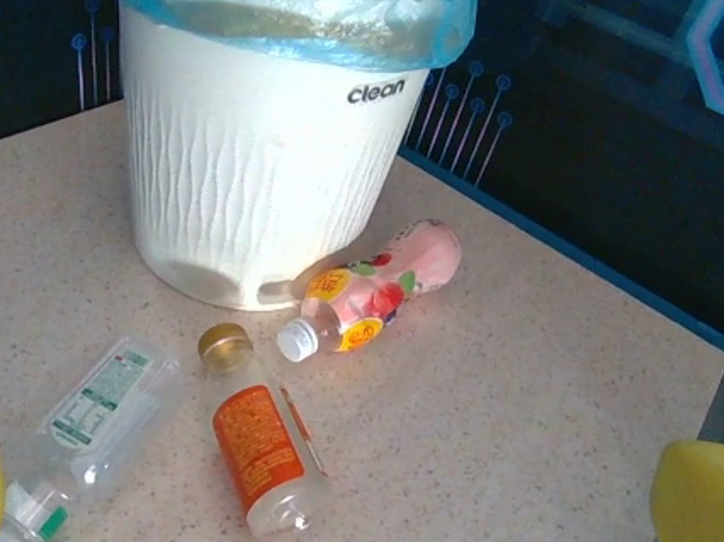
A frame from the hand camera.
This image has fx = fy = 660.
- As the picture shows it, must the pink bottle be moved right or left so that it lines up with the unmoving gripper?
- Left
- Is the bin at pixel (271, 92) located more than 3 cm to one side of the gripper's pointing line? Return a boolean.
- True
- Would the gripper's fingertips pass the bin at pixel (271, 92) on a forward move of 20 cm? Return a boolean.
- False
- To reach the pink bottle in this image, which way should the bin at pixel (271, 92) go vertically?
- Down
